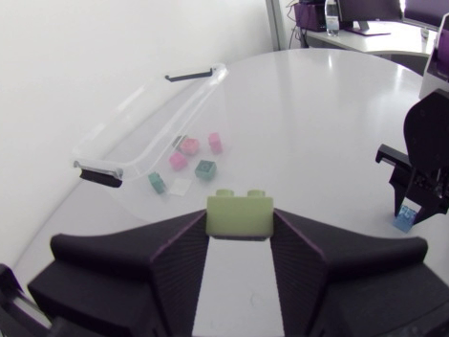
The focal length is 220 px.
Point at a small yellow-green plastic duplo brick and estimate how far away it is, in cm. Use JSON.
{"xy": [240, 214], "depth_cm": 10.0}
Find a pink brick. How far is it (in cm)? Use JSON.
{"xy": [178, 161], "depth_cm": 29.9}
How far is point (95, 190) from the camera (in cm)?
46.4
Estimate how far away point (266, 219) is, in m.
0.10
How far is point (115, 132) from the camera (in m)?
0.35
